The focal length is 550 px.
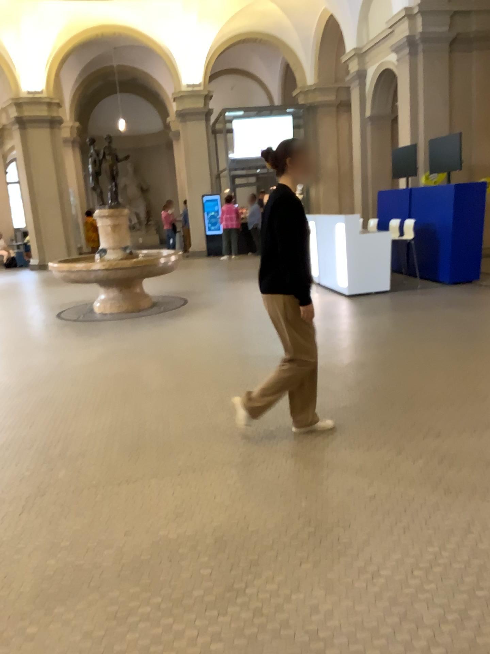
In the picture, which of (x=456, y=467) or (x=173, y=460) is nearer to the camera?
(x=456, y=467)

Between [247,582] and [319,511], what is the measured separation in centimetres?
57

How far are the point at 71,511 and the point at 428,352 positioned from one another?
335cm

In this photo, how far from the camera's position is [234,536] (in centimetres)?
239

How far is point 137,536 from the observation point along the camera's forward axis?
2.44m

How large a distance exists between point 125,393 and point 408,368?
2303 millimetres

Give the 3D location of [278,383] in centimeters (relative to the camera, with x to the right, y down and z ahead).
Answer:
(19, 34, 318)

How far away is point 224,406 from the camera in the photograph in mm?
3930

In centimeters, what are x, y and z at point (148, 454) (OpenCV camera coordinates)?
(-58, 77, 324)

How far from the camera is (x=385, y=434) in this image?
3.29 meters

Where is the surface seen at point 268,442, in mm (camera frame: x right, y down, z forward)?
(132, 700, 3285)

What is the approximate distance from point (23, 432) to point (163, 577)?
2008 mm

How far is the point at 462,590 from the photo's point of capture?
1975 millimetres

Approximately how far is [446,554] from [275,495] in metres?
0.83

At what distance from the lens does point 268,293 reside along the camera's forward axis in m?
3.07

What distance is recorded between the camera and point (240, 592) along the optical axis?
2.04 metres

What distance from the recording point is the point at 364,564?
2.14 m

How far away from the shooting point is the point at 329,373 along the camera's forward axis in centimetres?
453

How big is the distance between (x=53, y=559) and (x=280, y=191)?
207 cm
